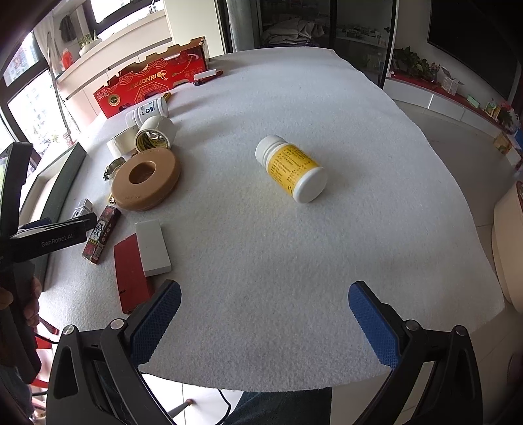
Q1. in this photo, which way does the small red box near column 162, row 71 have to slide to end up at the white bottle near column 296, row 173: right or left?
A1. right

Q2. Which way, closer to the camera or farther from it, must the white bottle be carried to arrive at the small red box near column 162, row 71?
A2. farther

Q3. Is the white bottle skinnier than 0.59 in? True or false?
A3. false

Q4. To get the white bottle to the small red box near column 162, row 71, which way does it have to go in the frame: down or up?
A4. up

